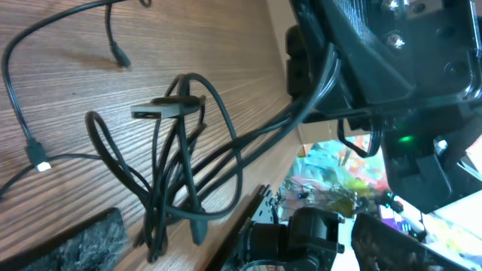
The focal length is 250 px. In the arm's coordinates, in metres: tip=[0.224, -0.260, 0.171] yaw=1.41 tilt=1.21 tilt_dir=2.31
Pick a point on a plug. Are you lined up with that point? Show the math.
Plug: pixel (35, 151)
Spot straight below the gripper: (33, 223)
Gap right in the image ≈ -0.014 m
Gap up in the image ≈ 0.054 m
Image right, in the arm's axes = (cos(yaw), sin(yaw)) = (cos(1.41), sin(1.41)) = (0.160, 0.987)
Image up, in the arm's axes = (-sin(yaw), cos(yaw)) = (-0.987, 0.160)
Move = gap right × image right + gap up × image up = -0.014 × (0.160, 0.987) + 0.054 × (-0.987, 0.160) = (-0.056, -0.005) m
Goal = tip + move = (0.224, -0.260) + (-0.056, -0.005) = (0.168, -0.265) m
Distance to move = √((-0.056)² + (-0.005)²) = 0.056 m
Lined up (within 0.02 m)? 0.056 ≥ 0.02, so no
